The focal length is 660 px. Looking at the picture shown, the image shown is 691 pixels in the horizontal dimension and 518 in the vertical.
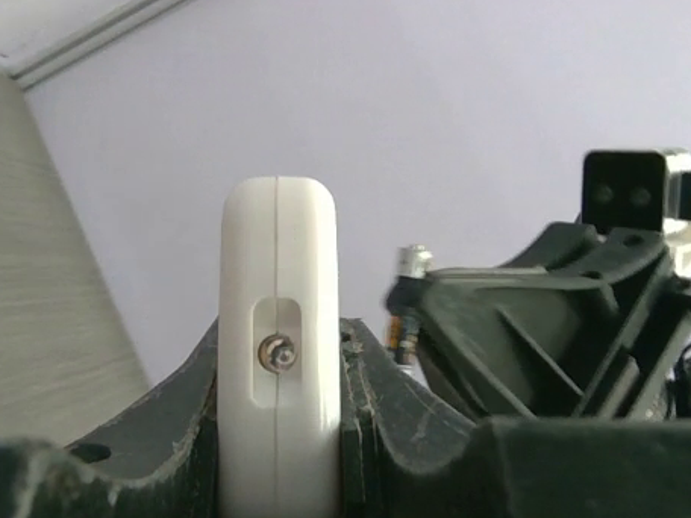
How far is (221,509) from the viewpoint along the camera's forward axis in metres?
0.09

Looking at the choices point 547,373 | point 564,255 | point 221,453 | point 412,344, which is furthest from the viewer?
point 564,255

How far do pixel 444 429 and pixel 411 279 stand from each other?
0.13 m

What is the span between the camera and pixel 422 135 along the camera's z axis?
0.86 meters

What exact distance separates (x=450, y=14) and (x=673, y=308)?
2.245 ft

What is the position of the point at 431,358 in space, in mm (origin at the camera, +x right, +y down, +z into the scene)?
(29, 34, 226)

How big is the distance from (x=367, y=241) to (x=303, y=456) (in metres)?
0.77

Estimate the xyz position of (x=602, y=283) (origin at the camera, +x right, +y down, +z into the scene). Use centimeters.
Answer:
(9.5, 0.9, 24.9)

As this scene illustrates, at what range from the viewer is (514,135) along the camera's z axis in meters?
0.85

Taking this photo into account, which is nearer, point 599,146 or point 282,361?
point 282,361

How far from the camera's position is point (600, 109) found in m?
0.84

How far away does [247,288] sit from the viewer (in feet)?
0.30

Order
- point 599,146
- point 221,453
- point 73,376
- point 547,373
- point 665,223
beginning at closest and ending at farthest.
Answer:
point 221,453 < point 547,373 < point 665,223 < point 73,376 < point 599,146

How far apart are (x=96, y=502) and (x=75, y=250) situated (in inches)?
32.13

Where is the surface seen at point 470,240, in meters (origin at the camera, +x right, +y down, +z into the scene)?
(0.158, -0.024, 0.845)

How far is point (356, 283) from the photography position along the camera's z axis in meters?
0.85

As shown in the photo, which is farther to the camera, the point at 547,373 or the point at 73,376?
the point at 73,376

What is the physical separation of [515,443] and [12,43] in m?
0.95

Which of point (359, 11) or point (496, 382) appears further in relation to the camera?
point (359, 11)

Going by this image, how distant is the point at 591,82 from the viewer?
0.84 metres

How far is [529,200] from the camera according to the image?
33.13 inches

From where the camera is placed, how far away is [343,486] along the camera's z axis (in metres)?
0.09

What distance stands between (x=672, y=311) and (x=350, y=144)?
631mm
